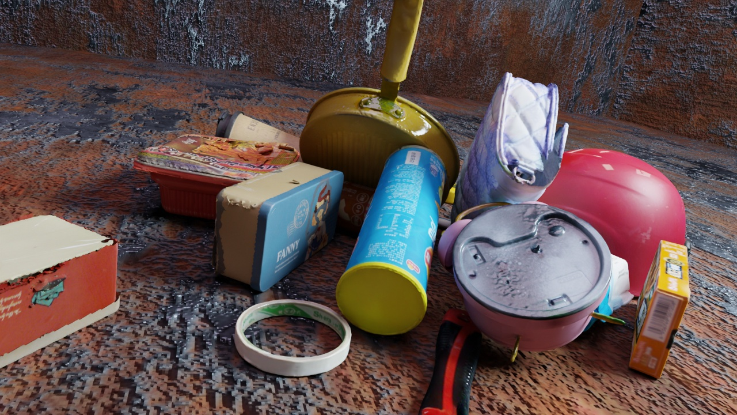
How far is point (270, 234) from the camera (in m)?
0.488
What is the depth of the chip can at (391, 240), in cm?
49.0
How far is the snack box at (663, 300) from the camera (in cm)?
47.7
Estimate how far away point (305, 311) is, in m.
0.387
